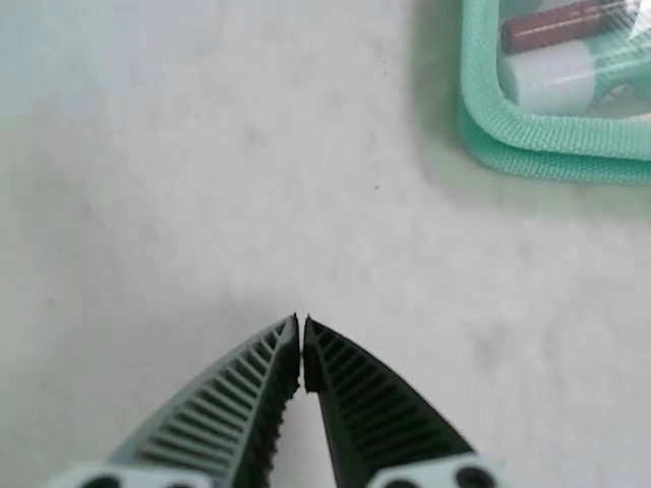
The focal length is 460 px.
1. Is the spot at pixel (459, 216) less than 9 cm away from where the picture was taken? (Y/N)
N
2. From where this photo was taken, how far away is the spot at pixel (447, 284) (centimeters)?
approximately 19 cm
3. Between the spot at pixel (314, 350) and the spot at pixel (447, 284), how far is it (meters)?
approximately 0.09 m
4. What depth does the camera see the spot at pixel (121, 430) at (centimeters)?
approximately 19 cm
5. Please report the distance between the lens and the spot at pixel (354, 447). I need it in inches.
approximately 4 in
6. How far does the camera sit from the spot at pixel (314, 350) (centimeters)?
approximately 12 cm
